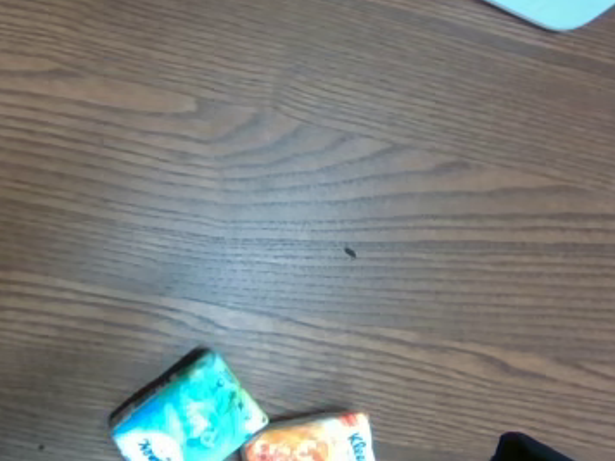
If you stretched a string from the spot at 325,111 straight to the spot at 520,444, how long would it be? [inches] Answer: roughly 11.7 inches
The spot at 593,118 is further than the spot at 367,335 by how much? [inches] Answer: roughly 2.7 inches
How much distance separates the camera from the spot at 520,444? [inches] Answer: roughly 3.6 inches
I want to know how far the spot at 142,403 is from the camera. [inches] Answer: roughly 11.7 inches
